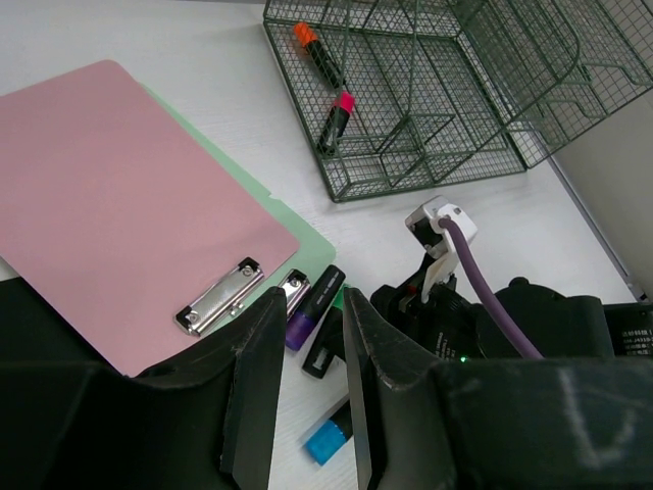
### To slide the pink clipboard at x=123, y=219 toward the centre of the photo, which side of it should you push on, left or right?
left

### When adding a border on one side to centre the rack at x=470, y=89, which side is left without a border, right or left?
left

